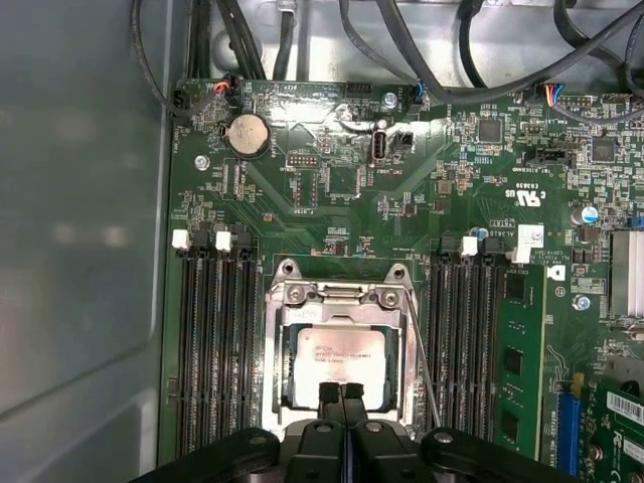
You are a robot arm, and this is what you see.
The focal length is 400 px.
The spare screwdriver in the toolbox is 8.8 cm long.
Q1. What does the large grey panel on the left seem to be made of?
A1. Metal

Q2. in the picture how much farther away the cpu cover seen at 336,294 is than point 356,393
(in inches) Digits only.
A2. 1.8

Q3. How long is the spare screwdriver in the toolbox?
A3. 8.8 cm

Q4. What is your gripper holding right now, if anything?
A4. Your gripper doesn't appear to be holding anything.

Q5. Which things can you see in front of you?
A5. There is a green circuit board with a processor in its socket, memory slots, a coin cell battery, a memory module and black cables.

